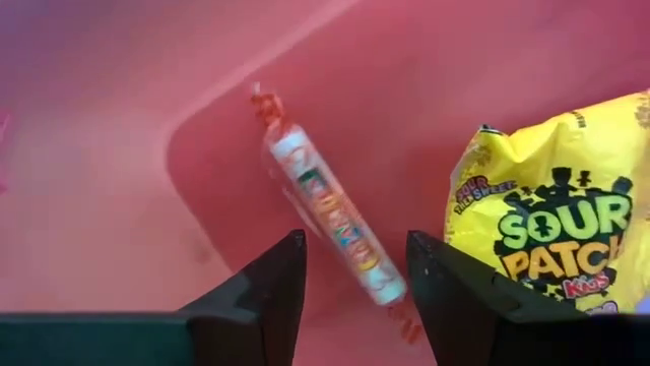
Euclidean the point at (425, 341)–the point at (151, 88) (cm) ... 13.3
measured depth of the point at (375, 136) (cm) ... 11.1
distance from camera to the point at (592, 287) (cm) ... 9.6
the point at (425, 341) or the point at (540, 167) farther away ... point at (425, 341)
distance camera to the point at (96, 266) (cm) ... 12.7
the point at (151, 88) depth value (cm) ... 11.3
